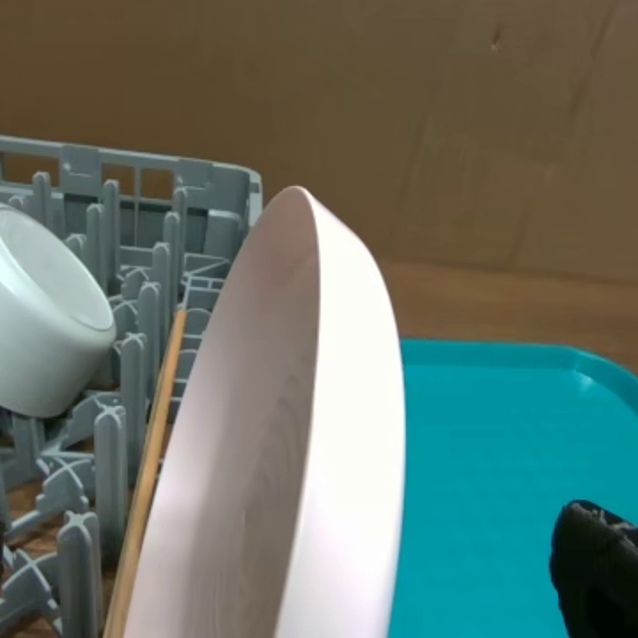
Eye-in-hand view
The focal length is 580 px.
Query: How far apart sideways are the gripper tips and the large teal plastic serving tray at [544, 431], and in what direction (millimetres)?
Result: right by 184 millimetres
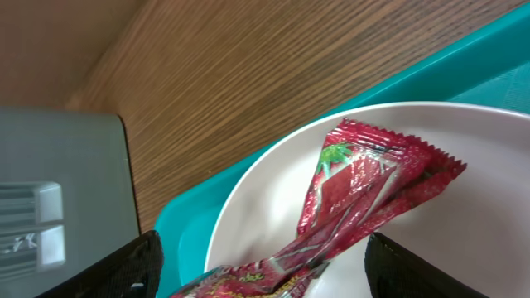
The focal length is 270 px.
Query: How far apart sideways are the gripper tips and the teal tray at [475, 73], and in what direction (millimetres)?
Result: right by 79 millimetres
